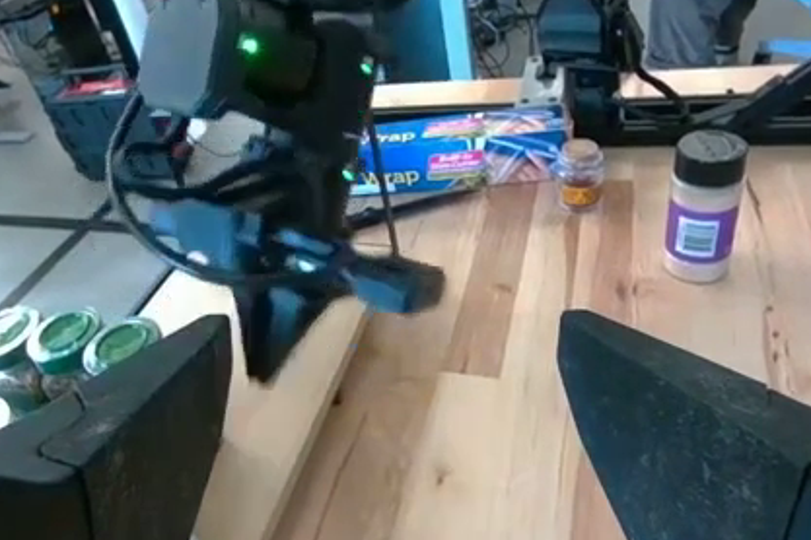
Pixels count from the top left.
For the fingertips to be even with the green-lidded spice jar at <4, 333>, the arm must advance 24 cm.
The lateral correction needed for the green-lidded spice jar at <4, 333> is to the left.
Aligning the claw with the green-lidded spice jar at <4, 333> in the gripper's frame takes 21 cm to the left and 13 cm down.
